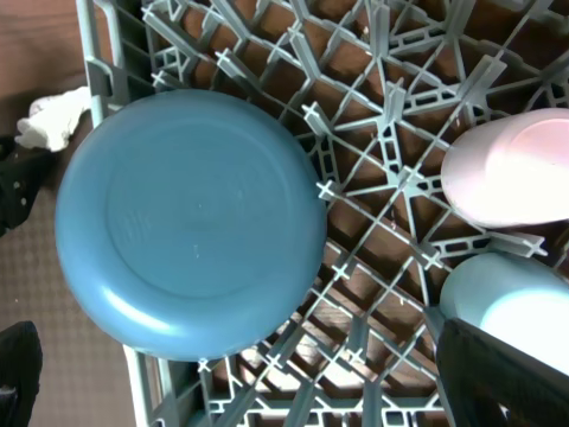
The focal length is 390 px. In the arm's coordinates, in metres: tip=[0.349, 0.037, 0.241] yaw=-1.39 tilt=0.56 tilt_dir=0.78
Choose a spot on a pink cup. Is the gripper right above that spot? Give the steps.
Pink cup: at (531, 165)
Going straight down, the gripper lands at: (337, 263)
Gap right in the image ≈ 0.106 m
Gap up in the image ≈ 0.063 m
Image right, in the arm's axes = (cos(yaw), sin(yaw)) = (cos(-1.39), sin(-1.39)) = (0.180, -0.984)
Image up, in the arm's axes = (-sin(yaw), cos(yaw)) = (0.984, 0.180)
Move = gap right × image right + gap up × image up = 0.106 × (0.180, -0.984) + 0.063 × (0.984, 0.180) = (0.081, -0.093) m
Goal = tip + move = (0.349, 0.037) + (0.081, -0.093) = (0.430, -0.056) m
Distance to move = √(0.081² + (-0.093)²) = 0.123 m
Lined up (within 0.02 m)? 0.123 ≥ 0.02, so no
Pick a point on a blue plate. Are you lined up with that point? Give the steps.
Blue plate: at (191, 220)
Going straight down, the gripper lands at: (337, 263)
Gap right in the image ≈ -0.081 m
Gap up in the image ≈ 0.033 m
Image right, in the arm's axes = (cos(yaw), sin(yaw)) = (cos(-1.39), sin(-1.39)) = (0.180, -0.984)
Image up, in the arm's axes = (-sin(yaw), cos(yaw)) = (0.984, 0.180)
Move = gap right × image right + gap up × image up = -0.081 × (0.180, -0.984) + 0.033 × (0.984, 0.180) = (0.018, 0.086) m
Goal = tip + move = (0.349, 0.037) + (0.018, 0.086) = (0.367, 0.123) m
Distance to move = √(0.018² + 0.086²) = 0.088 m
Lined up (within 0.02 m)? 0.088 ≥ 0.02, so no
